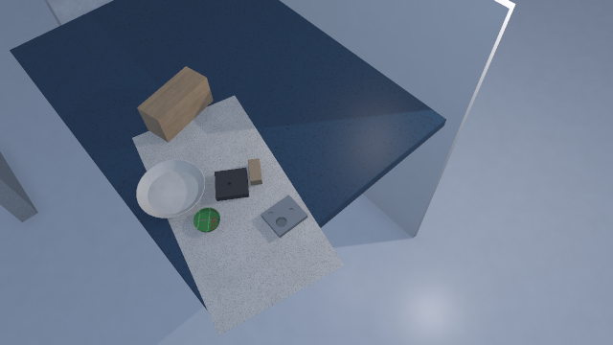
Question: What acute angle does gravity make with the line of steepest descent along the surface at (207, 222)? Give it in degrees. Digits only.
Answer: 89

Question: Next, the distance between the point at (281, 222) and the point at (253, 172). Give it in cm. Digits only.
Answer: 13.3

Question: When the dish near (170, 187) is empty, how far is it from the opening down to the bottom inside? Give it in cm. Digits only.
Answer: 1.7

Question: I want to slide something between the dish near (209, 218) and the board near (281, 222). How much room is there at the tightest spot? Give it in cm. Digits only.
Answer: 8.4

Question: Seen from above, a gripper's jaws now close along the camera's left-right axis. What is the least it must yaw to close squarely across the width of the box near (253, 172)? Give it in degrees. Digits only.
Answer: 7

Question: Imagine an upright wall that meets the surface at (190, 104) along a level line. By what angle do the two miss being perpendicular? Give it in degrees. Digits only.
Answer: 90

